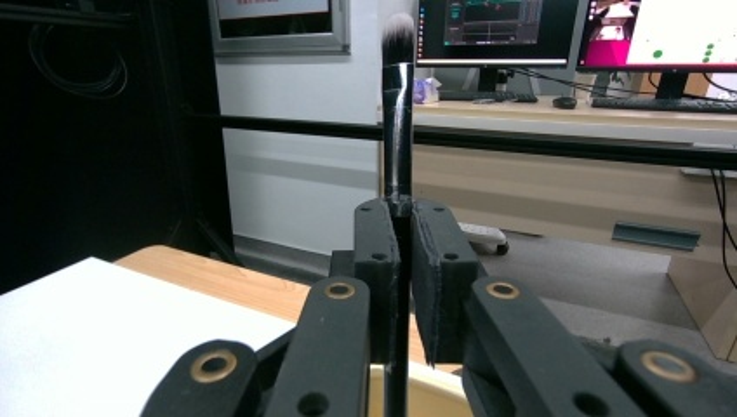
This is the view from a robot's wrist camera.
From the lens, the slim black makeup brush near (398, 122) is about 0.10 m away.
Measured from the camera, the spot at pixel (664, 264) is 1.73 m away.
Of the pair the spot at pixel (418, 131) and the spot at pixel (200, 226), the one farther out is the spot at pixel (200, 226).
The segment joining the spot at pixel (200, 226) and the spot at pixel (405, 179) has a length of 1.66 m.
